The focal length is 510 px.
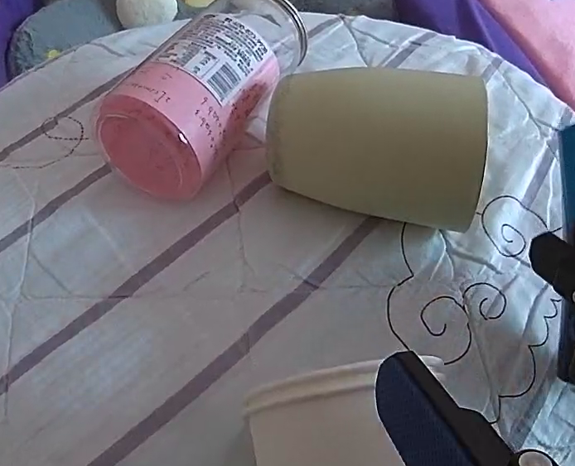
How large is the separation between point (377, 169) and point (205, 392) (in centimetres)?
12.5

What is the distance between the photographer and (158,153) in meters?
0.239

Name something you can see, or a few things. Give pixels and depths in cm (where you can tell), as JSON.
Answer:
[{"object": "beige cup", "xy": [379, 148], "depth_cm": 22.9}, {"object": "striped round table", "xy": [97, 297], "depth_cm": 23.0}, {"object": "pink-labelled glass bottle", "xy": [196, 98]}]

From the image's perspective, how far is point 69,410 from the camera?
0.640 ft

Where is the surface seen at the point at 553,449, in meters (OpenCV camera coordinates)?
(0.131, 0.100, 0.202)

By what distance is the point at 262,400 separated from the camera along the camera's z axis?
0.160 m

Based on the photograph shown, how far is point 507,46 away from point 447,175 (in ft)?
1.818

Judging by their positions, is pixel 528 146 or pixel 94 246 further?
pixel 528 146

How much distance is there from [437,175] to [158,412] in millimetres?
159

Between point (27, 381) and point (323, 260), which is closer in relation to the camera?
point (27, 381)

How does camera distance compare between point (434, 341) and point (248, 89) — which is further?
point (248, 89)

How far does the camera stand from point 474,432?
8.8 cm

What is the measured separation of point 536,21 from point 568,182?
2.275ft

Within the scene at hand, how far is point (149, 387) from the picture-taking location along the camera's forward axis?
0.679ft

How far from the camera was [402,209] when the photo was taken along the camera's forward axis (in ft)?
0.806

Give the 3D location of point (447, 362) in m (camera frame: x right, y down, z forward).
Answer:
(0.077, 0.059, 0.227)

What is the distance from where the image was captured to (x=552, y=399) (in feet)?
0.711

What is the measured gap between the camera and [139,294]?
234 millimetres
